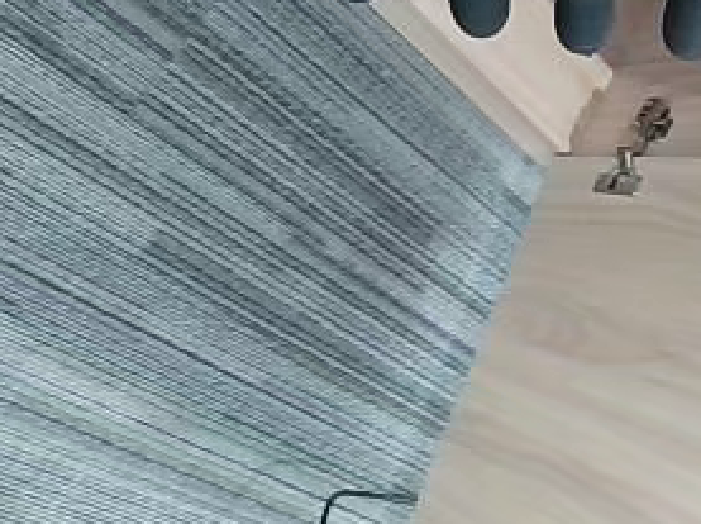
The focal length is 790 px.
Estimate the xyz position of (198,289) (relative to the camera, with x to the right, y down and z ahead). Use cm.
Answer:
(-11.8, 2.2, 69.2)

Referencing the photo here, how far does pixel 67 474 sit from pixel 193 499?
99 millimetres

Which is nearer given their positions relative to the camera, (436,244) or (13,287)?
(13,287)

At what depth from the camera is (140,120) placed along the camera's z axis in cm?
65.8

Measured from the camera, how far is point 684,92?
0.65m

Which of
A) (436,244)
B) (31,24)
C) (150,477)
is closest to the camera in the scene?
(31,24)

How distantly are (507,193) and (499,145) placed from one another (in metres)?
0.05

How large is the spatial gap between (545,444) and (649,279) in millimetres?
163

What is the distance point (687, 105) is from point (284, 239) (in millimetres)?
371

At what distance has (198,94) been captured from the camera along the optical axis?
67.5cm

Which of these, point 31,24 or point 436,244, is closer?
point 31,24

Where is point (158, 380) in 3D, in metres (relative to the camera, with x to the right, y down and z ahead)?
(-0.146, 0.093, 0.686)

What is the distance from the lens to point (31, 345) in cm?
64.5

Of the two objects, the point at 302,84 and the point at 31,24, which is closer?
the point at 31,24

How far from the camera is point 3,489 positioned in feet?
2.13

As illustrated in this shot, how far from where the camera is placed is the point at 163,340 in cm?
68.4

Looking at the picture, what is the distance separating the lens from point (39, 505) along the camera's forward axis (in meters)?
0.66

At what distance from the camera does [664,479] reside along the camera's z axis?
539 mm

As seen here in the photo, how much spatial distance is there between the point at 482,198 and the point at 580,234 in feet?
0.44

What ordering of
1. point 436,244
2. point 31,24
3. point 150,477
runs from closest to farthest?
point 31,24 < point 150,477 < point 436,244

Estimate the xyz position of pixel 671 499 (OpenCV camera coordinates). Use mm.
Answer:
(223, 168, 528)

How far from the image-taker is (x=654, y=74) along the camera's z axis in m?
0.69

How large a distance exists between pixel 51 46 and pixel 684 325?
50.7cm
